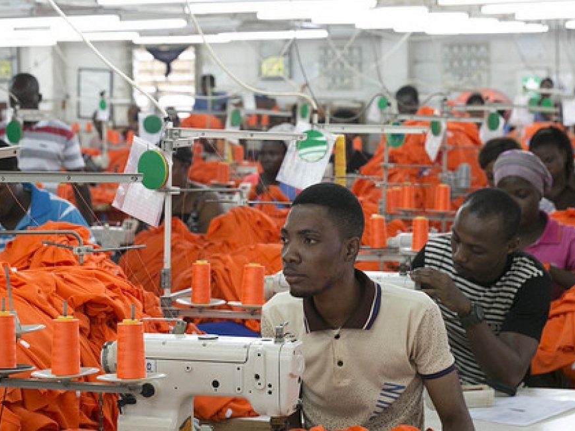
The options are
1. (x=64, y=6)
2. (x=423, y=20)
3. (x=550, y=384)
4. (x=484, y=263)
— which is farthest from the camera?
(x=64, y=6)

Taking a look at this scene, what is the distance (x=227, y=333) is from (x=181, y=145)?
89 centimetres

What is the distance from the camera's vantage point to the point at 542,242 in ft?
15.7

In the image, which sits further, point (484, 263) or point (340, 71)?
point (340, 71)

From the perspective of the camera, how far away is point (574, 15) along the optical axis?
7351mm

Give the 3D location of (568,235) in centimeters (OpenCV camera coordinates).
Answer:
(125, 9, 484)

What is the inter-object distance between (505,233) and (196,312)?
1115 mm

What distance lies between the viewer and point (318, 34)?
10.0 m

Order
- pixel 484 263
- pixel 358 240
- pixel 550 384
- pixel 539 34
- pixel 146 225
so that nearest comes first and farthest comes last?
pixel 358 240 → pixel 484 263 → pixel 550 384 → pixel 146 225 → pixel 539 34

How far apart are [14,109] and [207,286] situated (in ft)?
14.1

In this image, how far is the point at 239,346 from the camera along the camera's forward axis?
2.49m

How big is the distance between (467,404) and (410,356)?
2.14ft

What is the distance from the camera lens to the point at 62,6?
30.1 ft

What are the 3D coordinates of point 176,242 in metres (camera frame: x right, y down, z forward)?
(-0.54, 0.13, 5.21)

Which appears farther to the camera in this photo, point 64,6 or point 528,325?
point 64,6

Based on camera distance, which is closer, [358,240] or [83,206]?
[358,240]

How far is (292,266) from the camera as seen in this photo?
272cm

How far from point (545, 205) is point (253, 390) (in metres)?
3.87

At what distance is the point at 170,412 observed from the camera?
8.10 ft

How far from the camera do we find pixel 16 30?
926 cm

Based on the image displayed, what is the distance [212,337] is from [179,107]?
10502 mm

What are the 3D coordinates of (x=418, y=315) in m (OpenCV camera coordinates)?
(0.34, 0.26, 2.76)

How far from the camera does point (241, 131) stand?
404 centimetres
